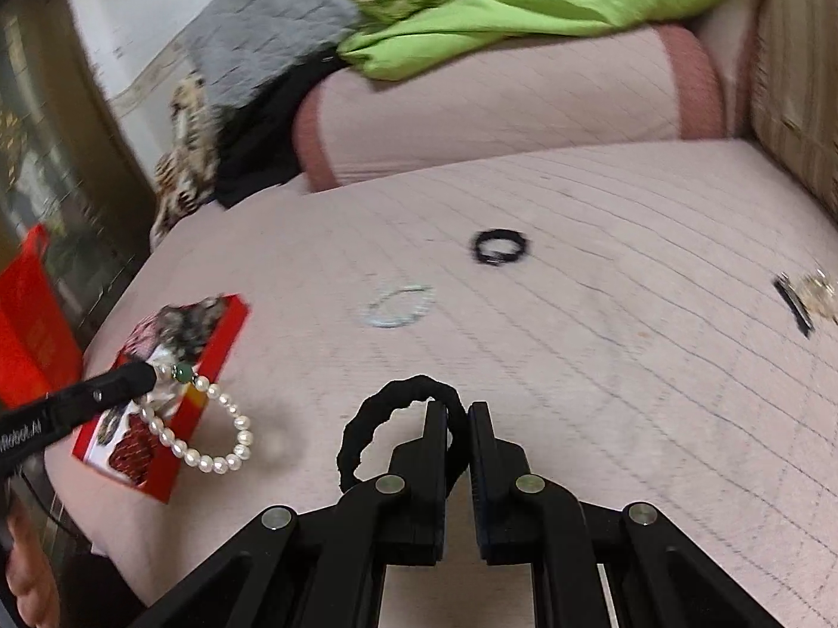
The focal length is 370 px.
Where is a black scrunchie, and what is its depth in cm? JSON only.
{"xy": [495, 258], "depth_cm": 34.8}
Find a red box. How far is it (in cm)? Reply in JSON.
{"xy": [164, 466], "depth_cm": 24.2}
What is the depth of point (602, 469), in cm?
19.2
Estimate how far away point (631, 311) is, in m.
0.27
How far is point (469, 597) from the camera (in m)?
0.16
